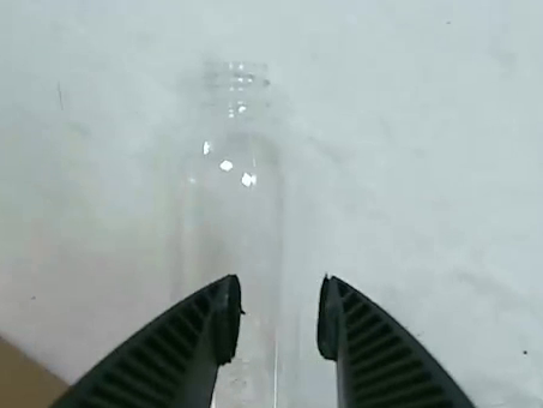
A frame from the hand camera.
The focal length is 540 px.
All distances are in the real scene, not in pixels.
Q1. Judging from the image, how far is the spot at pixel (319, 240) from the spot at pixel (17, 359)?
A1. 5.2 inches or so.

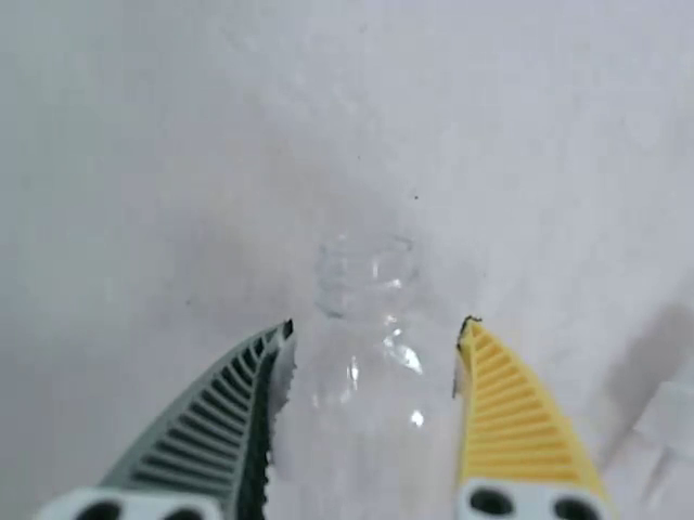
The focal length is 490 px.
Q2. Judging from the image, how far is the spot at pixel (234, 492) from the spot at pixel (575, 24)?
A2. 5.6 inches or so.

